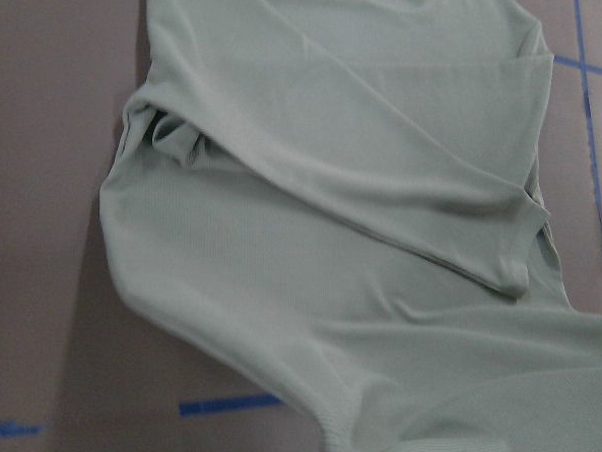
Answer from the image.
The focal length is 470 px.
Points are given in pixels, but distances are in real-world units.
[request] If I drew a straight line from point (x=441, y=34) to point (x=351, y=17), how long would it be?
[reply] I'd say 0.121 metres.
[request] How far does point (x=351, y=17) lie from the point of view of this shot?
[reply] Estimated at 0.510 metres.
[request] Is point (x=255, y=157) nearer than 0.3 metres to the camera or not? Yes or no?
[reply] No
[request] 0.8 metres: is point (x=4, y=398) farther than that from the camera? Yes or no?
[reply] No
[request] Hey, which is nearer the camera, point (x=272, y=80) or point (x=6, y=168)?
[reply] Point (x=6, y=168) is closer to the camera.
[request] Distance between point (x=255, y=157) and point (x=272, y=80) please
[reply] About 0.082 metres apart.
